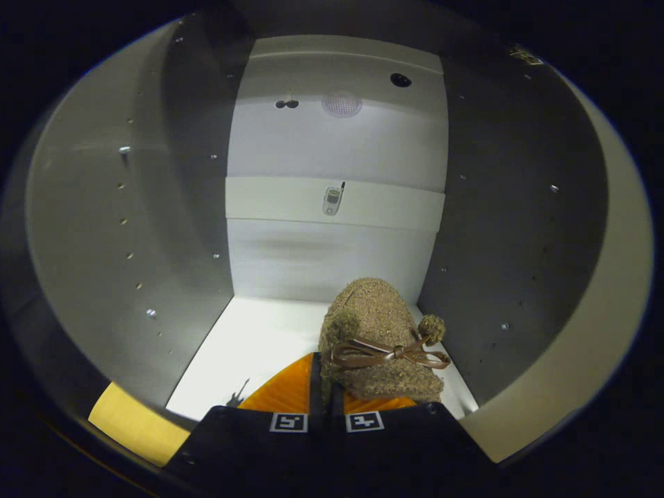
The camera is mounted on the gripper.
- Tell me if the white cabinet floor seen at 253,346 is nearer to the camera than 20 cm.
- No
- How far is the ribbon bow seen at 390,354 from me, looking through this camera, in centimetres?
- 10.3 cm
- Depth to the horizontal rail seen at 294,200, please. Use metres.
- 0.319 m
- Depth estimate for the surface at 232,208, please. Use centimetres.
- 31.8 cm
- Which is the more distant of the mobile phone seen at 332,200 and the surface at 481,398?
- The mobile phone seen at 332,200
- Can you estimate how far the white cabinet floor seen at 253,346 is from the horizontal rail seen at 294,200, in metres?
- 0.237 m
